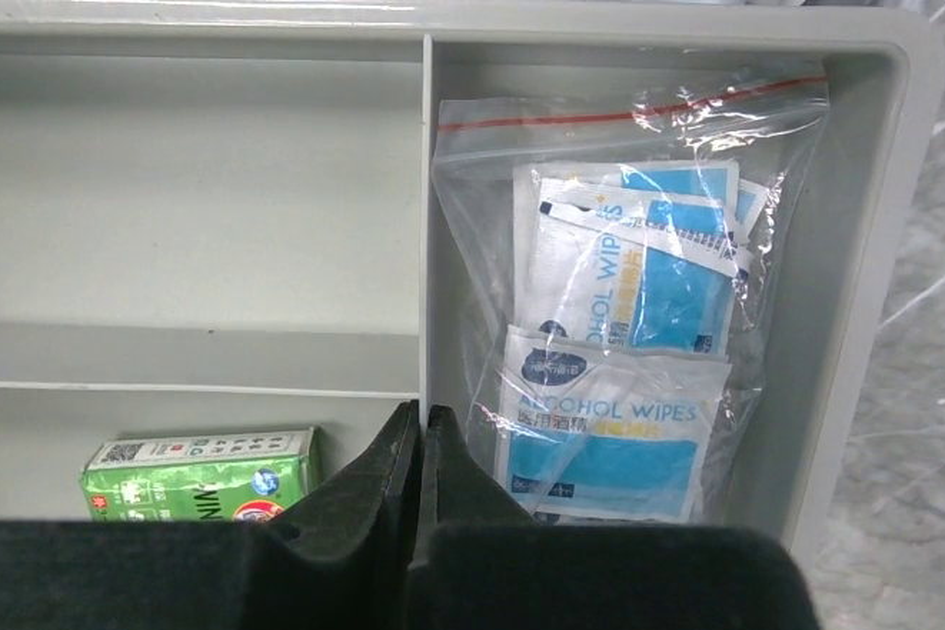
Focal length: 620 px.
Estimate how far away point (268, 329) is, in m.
0.158
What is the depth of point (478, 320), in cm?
14.4
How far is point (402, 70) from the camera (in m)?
0.138
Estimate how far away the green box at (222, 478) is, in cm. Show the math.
True span ≈ 5.8 cm
Endpoints: (82, 487), (317, 472)
Apparent span = √((317 − 82)² + (487 − 472)²) = 235 px
Distance = focal length × true span ÷ apparent span = 620 × 5.8 ÷ 235 = 15.3 cm
